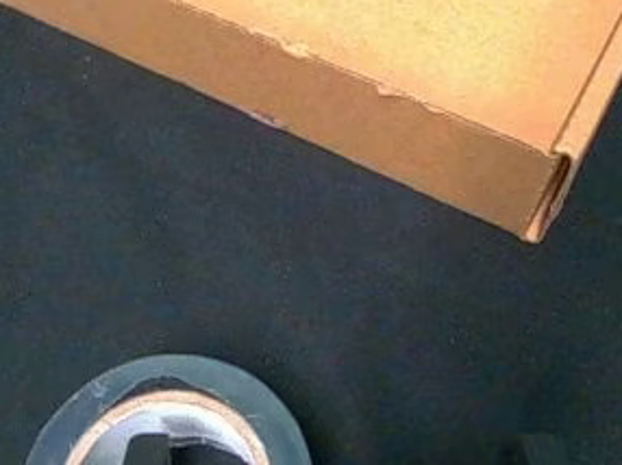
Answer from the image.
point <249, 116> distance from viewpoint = 24.1 cm
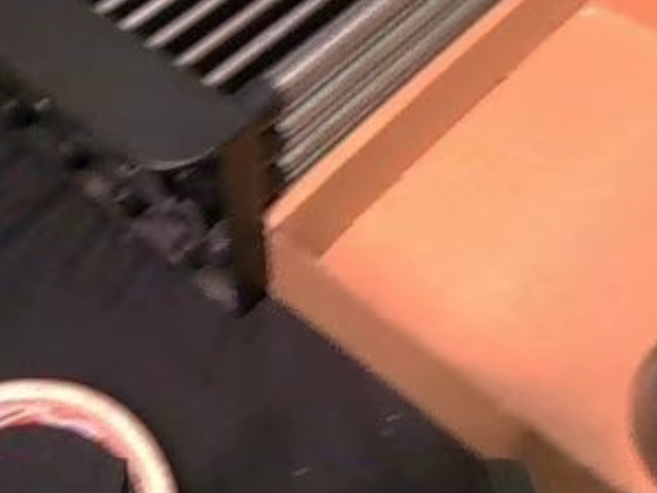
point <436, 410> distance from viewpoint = 25.6 cm
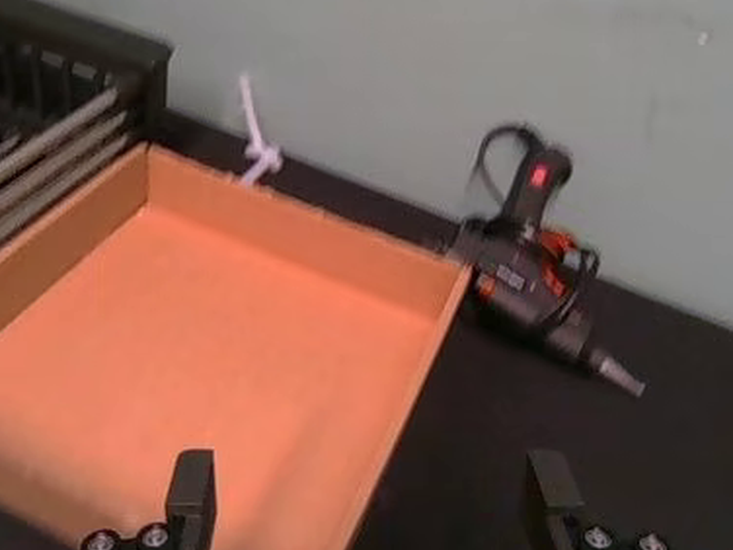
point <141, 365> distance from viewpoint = 36.4 cm
